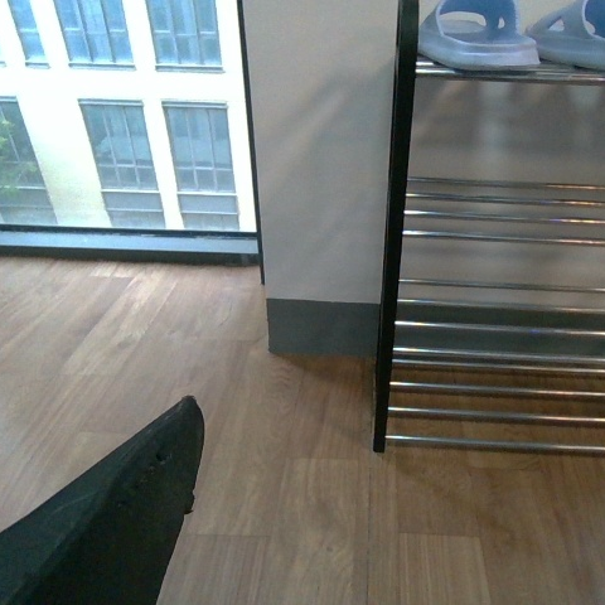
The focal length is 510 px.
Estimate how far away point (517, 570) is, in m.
0.584
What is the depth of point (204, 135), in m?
1.265
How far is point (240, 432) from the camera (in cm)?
75.0
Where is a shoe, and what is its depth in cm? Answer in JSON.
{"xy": [460, 40], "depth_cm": 47.2}
